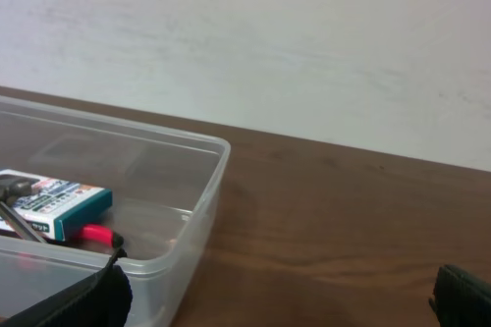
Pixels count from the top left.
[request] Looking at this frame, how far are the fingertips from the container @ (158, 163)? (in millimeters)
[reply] 292 millimeters.
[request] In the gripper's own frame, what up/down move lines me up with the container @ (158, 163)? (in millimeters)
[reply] Down 63 millimeters.
